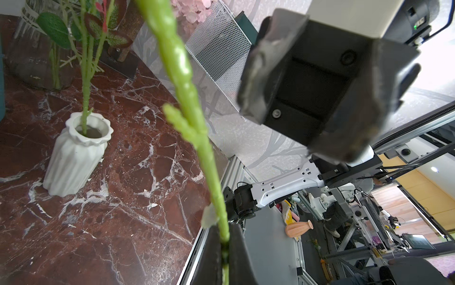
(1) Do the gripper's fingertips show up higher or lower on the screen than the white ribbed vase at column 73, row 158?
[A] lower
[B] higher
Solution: A
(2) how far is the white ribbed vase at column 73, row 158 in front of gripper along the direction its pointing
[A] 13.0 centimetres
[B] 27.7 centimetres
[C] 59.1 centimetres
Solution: A
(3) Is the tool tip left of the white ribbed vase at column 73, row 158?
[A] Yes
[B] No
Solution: B
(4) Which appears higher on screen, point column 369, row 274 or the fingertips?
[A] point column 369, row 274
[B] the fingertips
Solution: B
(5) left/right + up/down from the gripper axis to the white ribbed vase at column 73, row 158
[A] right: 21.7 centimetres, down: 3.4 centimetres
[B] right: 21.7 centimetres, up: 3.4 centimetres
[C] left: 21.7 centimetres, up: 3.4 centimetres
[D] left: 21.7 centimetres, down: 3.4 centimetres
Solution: D
